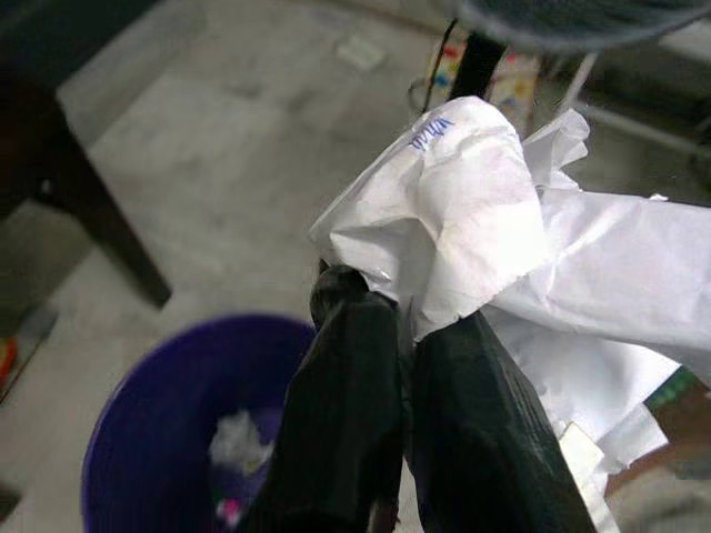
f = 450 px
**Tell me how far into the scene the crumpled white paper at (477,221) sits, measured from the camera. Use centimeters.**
7.2 cm.

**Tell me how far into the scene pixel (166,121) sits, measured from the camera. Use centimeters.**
90.9 cm.

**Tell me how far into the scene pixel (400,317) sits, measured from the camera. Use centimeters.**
7.3 cm.

